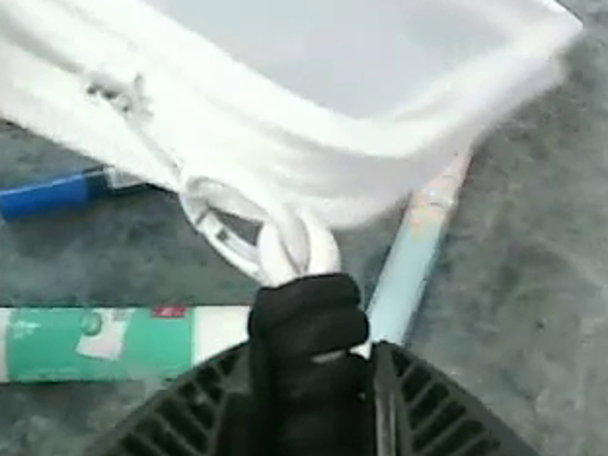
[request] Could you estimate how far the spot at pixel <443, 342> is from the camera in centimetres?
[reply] 25.8 centimetres
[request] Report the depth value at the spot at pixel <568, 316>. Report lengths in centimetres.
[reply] 26.3 centimetres
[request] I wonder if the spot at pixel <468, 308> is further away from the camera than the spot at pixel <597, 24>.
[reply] nope
